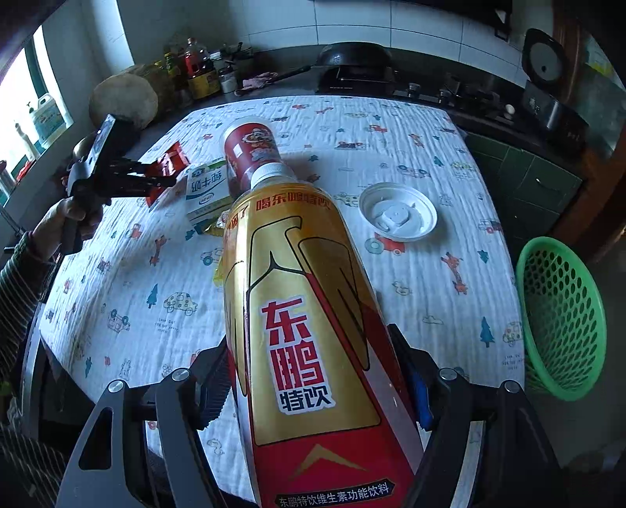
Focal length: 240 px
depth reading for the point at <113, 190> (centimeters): 22.0
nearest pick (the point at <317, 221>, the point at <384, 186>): point at <317, 221>
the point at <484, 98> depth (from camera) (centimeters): 56.0
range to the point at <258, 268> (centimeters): 8.8
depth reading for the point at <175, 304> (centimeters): 24.1
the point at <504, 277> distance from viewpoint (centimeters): 22.1
